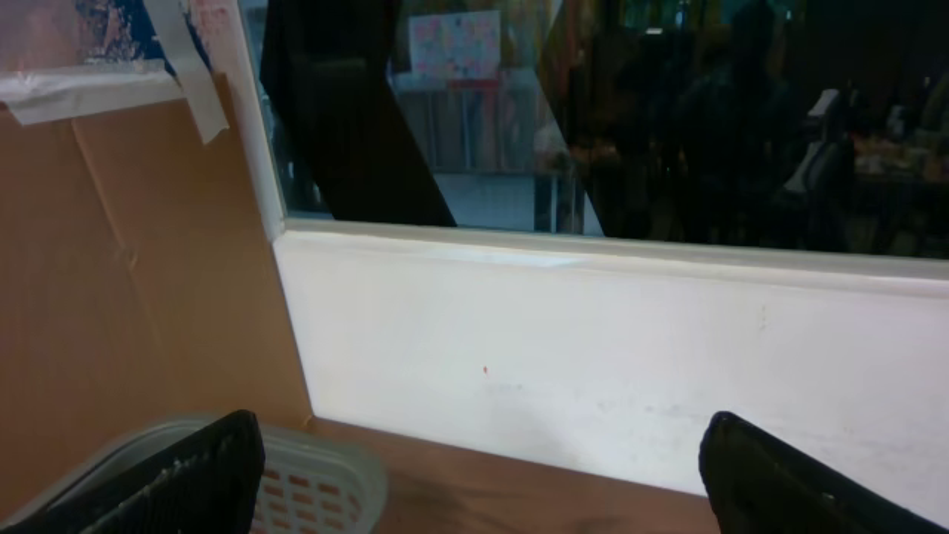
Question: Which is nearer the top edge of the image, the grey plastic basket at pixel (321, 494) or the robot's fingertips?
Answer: the robot's fingertips

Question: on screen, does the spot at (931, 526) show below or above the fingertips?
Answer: below

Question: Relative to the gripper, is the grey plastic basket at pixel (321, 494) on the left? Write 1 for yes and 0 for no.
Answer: 1

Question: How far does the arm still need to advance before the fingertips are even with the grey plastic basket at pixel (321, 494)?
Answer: 0.252 m

